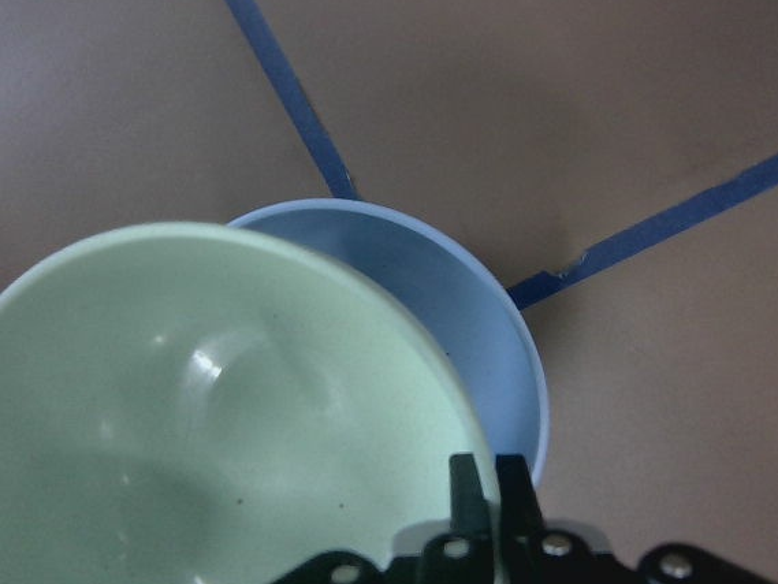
[request] For pointing straight at the bowl at (226, 409), is the needed shift up or down in the camera frame?
[reply] up
[request] Along the gripper's axis, how far is the bowl at (226, 409) ahead of the jaws? Measure in mm.
[reply] 23
[request] teleop check: sideways distance from claw to the bowl at (226, 409)? Measure in mm. Use signs: + is right.
[reply] -74
